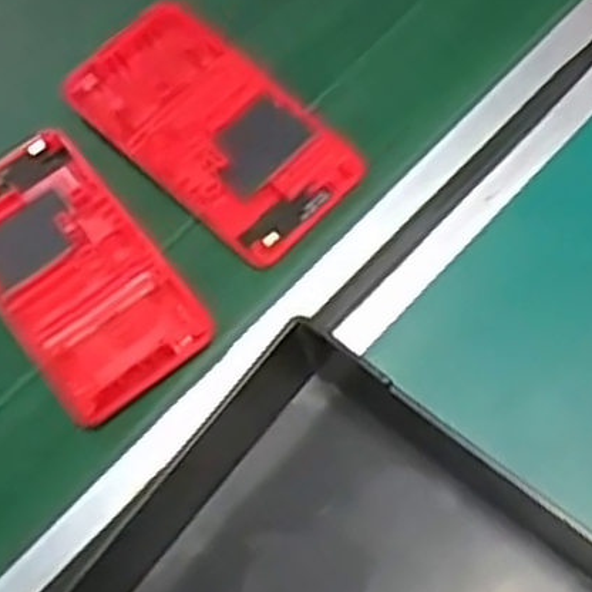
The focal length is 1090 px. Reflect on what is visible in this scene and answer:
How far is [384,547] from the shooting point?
1.236ft

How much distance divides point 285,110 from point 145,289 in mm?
93

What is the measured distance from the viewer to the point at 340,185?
0.441 m

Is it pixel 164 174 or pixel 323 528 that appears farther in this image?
pixel 164 174

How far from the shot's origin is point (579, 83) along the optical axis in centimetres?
44.3

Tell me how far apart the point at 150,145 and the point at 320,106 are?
0.236 feet

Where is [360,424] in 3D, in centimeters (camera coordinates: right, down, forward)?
(2.4, 4.7, 39.4)

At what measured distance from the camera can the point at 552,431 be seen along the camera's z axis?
40.0 cm

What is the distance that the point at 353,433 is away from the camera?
393mm

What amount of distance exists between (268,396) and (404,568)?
8.1 centimetres

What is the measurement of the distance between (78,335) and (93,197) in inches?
2.30

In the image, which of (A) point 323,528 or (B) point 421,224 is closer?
(A) point 323,528

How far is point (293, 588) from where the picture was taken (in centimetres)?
37.5

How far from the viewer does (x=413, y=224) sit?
435 mm

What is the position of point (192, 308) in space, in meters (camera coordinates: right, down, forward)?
(-0.039, 0.005, 0.425)

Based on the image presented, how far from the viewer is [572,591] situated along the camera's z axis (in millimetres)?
366

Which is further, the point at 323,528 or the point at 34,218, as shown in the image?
the point at 34,218

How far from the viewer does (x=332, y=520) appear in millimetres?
382

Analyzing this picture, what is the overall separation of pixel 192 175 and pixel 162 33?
68mm

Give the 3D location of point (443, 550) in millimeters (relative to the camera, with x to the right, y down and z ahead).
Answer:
(51, 88, 375)

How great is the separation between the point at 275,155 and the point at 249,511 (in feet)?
0.474
